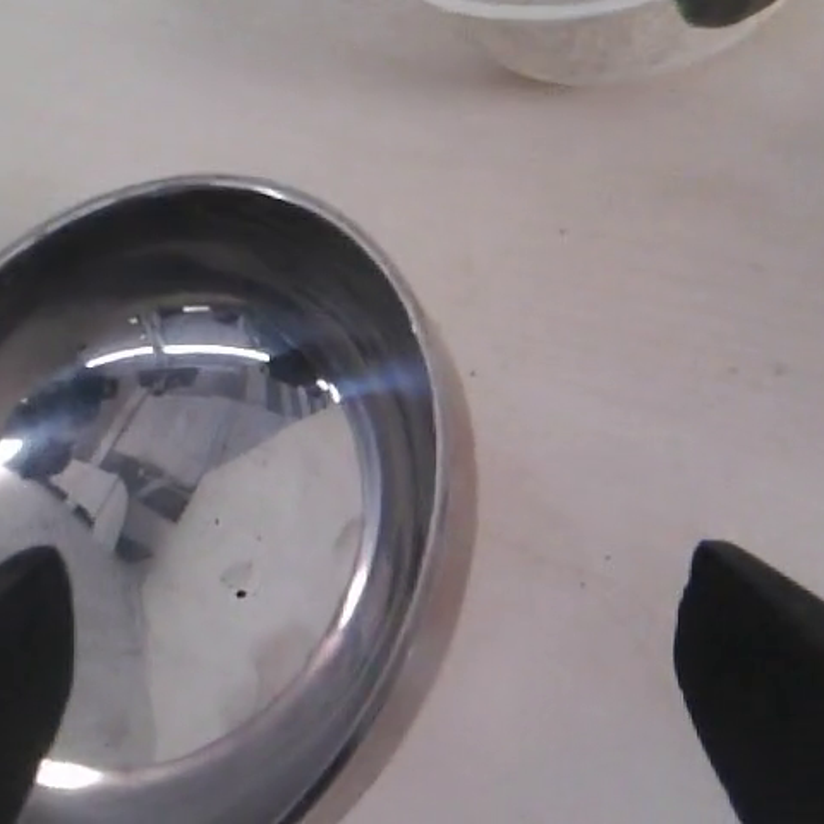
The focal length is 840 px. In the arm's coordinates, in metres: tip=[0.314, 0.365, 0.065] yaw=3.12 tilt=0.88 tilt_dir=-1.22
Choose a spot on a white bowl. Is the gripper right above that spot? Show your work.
White bowl: at (565, 42)
Going straight down, the gripper lands at: (500, 662)
Gap right in the image ≈ 0.031 m
Gap up in the image ≈ 0.128 m
Image right, in the arm's axes = (cos(yaw), sin(yaw)) = (cos(3.12), sin(3.12)) = (-1.000, 0.022)
Image up, in the arm's axes = (-sin(yaw), cos(yaw)) = (-0.022, -1.000)
Move = gap right * image right + gap up * image up = 0.031 * (-1.000, 0.022) + 0.128 * (-0.022, -1.000) = (-0.034, -0.127) m
Target = tip + move = (0.314, 0.365) + (-0.034, -0.127) = (0.280, 0.238) m
Length of the move = sqrt((-0.034)^2 + (-0.127)^2) = 0.131 m
Lined up (within 0.02 m)? 0.131 >= 0.02, so no
